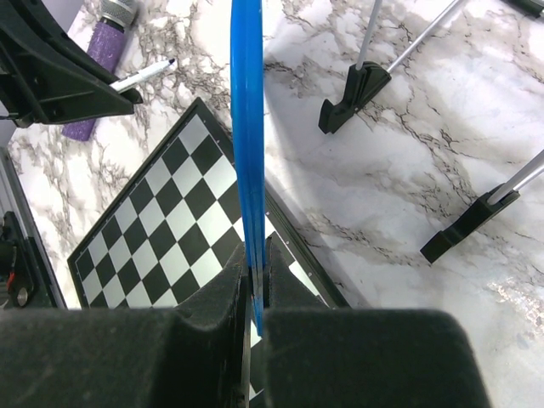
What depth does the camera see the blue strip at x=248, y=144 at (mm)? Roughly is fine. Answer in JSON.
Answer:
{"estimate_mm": 80}
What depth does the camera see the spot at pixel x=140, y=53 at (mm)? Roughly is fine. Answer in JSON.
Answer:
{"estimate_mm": 504}
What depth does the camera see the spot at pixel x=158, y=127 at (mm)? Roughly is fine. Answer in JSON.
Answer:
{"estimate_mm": 456}
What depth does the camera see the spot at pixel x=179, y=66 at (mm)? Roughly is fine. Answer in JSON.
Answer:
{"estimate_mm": 453}
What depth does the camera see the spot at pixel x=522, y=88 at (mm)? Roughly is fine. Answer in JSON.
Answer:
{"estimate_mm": 248}
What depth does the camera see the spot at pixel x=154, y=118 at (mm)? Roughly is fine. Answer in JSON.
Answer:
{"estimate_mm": 464}
